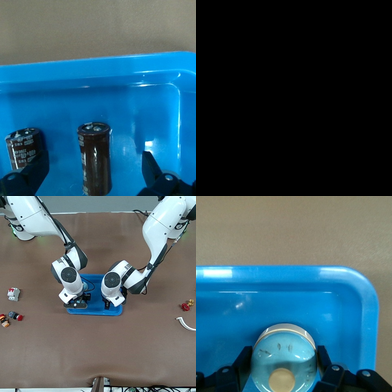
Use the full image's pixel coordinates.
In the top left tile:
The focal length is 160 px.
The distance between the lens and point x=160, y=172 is eleven centimetres.
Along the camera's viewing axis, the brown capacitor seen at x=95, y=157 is thirteen centimetres out.
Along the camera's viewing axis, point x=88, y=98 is fifteen centimetres out.
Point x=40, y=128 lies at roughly seventeen centimetres from the camera.
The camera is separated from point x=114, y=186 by seventeen centimetres.
